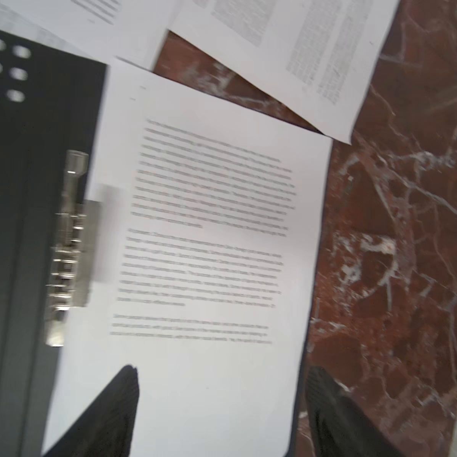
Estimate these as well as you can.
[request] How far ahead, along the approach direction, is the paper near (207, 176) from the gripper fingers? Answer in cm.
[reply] 16.0 cm.
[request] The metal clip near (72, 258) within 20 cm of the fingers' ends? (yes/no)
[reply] Yes.
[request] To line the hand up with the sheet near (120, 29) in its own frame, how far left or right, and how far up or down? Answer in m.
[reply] Left 0.075 m; up 0.129 m.
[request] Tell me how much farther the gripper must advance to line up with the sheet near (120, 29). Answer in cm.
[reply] 18.7 cm.
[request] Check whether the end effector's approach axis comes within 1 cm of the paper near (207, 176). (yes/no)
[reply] No.
